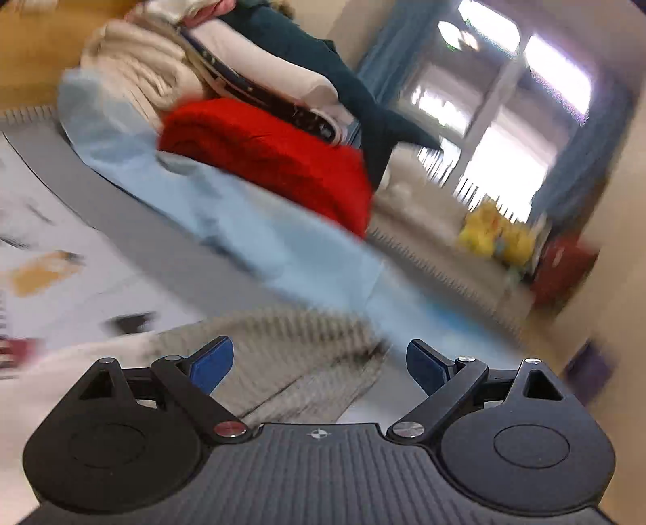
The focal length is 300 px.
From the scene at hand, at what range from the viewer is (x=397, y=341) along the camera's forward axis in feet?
1.975

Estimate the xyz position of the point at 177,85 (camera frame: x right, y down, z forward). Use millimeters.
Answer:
(-430, -585, 751)

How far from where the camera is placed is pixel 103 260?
0.418 metres

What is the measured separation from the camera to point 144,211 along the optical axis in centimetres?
60.7

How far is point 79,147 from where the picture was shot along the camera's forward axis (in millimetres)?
663

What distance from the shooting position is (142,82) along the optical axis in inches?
28.87

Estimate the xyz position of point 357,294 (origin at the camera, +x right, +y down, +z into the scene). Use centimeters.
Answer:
(9.1, 4.9, 63.0)

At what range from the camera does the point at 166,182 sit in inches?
28.16

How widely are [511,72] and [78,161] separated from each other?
2.508m

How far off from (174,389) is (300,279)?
572mm

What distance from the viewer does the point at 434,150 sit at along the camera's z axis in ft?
2.613

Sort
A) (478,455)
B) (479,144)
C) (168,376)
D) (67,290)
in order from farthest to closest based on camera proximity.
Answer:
(479,144) > (67,290) > (168,376) > (478,455)

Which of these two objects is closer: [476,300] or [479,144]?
[476,300]

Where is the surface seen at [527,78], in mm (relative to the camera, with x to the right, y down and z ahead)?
(1536, -1386, 1419)

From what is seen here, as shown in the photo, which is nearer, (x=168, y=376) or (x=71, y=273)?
(x=168, y=376)

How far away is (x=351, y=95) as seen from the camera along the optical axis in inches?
32.93

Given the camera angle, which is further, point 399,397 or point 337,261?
point 337,261

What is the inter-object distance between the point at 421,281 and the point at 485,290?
44.6cm

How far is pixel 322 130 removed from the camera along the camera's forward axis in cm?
78.8

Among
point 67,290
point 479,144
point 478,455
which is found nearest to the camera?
point 478,455

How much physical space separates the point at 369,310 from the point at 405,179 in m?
0.850

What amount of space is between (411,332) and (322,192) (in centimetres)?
37.7

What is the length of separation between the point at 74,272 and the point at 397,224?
1135 mm
